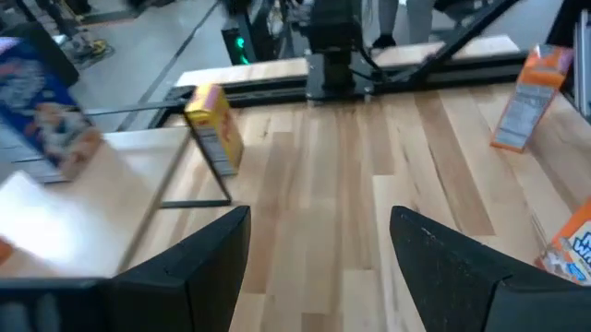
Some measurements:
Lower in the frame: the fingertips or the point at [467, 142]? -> the fingertips
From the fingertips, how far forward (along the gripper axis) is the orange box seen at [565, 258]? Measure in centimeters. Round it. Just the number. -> 13
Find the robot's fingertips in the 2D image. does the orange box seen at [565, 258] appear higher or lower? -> lower
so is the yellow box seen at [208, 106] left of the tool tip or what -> yes
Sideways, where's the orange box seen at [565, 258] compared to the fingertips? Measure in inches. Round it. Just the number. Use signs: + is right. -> 9
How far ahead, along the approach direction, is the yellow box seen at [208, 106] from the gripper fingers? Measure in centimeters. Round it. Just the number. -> 32
